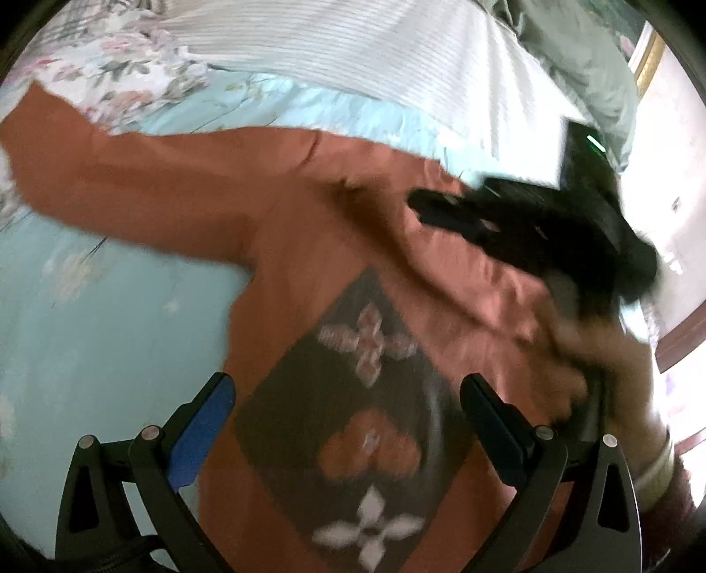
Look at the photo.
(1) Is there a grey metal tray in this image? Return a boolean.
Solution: false
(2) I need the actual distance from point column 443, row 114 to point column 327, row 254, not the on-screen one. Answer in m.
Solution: Straight line: 0.405 m.
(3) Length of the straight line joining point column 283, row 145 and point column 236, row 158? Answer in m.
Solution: That's roughly 0.054 m.
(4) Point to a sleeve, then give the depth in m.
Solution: column 477, row 282, 0.261 m
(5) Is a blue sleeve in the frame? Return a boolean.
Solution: false
